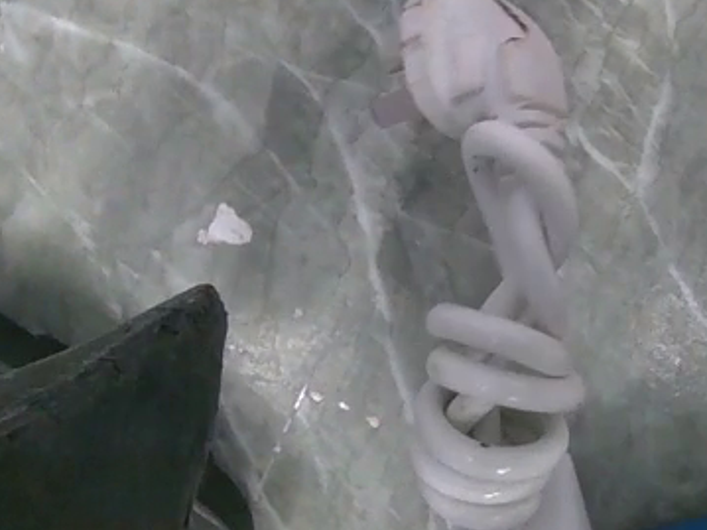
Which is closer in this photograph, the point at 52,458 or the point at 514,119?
the point at 52,458

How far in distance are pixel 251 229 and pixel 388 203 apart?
0.034 meters

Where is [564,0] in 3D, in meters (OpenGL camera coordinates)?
(0.051, 0.065, -0.200)

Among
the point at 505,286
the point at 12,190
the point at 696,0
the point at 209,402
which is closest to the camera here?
the point at 209,402

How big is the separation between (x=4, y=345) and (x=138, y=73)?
6.8 centimetres

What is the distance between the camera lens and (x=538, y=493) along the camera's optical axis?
0.178 metres

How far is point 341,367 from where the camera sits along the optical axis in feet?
0.737

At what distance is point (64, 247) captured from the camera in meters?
0.222

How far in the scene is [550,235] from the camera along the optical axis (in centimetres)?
17.0

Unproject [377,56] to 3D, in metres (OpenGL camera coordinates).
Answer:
(0.006, 0.051, -0.206)

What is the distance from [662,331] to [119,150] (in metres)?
0.144

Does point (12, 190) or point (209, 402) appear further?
point (12, 190)

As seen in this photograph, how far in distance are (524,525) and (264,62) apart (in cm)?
12.2

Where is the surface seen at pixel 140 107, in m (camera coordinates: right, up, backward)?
(-0.049, 0.038, -0.213)

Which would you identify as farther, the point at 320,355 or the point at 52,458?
the point at 320,355

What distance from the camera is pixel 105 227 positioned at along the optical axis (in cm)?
22.1

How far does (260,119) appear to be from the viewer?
212mm

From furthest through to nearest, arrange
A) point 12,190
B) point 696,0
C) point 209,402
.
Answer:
point 12,190, point 696,0, point 209,402

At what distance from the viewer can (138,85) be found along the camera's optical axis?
0.212 m

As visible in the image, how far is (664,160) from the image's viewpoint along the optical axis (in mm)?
207

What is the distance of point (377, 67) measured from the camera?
0.207m

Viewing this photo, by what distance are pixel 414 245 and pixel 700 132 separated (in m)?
0.079

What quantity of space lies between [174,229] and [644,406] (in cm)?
13.0
